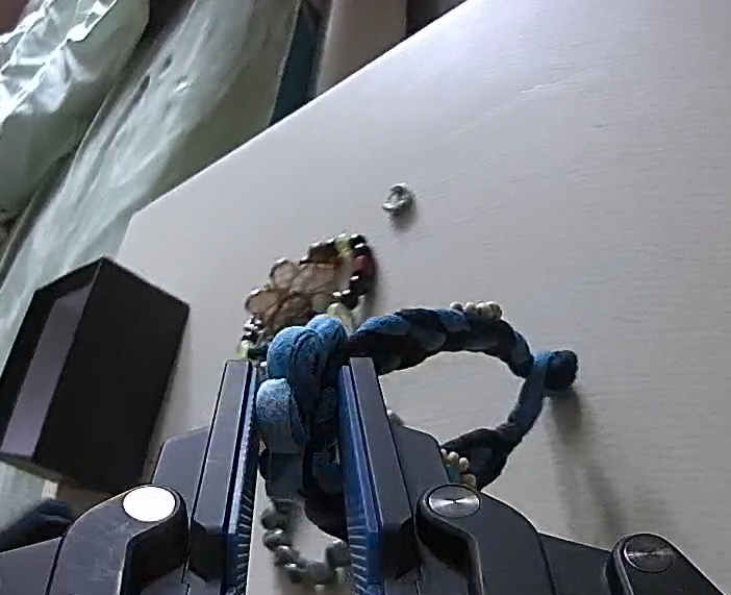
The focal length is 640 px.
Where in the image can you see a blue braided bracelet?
(430,345)

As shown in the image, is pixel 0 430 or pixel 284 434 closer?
pixel 284 434

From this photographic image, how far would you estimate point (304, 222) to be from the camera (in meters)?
0.305

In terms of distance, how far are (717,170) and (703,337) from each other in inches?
1.91

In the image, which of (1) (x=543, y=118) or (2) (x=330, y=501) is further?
(1) (x=543, y=118)

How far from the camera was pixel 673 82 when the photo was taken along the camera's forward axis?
181mm

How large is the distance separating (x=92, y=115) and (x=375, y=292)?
68.5cm

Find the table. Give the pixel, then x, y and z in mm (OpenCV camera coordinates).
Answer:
[649,147], at (88, -43, 181)

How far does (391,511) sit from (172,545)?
28mm

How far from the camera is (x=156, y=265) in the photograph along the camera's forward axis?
405mm

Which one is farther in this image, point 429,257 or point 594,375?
point 429,257

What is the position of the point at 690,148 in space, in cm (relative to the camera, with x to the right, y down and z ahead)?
(9.7, -4.0, 16.8)

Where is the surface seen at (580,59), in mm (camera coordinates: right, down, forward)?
(81, -84, 216)

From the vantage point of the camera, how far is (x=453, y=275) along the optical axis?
8.74 inches

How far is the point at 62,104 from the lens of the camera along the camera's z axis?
0.755 meters

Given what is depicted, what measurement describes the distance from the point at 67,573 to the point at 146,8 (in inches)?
32.70

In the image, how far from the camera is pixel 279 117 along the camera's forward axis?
69.1cm

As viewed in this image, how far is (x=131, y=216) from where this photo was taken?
0.508m

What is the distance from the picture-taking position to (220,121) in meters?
0.592
